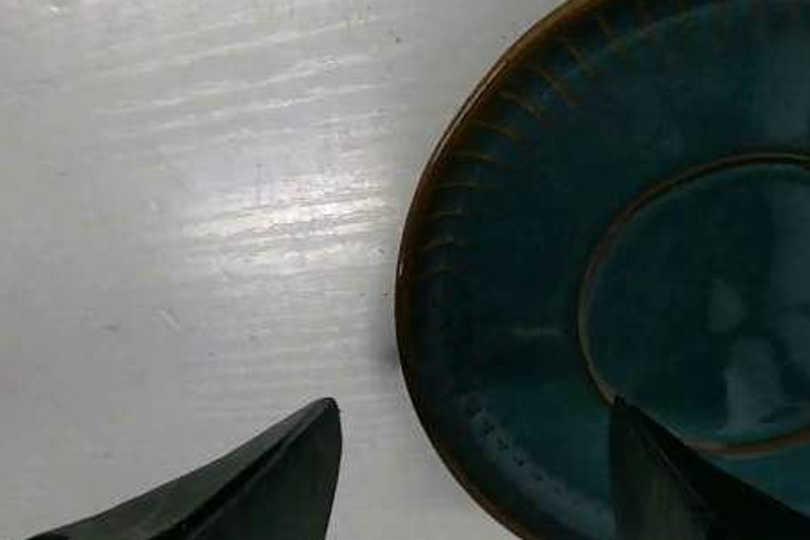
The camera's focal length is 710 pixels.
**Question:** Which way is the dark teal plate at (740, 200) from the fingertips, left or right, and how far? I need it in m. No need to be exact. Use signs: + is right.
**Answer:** 0.05

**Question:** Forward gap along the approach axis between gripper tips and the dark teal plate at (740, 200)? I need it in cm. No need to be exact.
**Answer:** 2

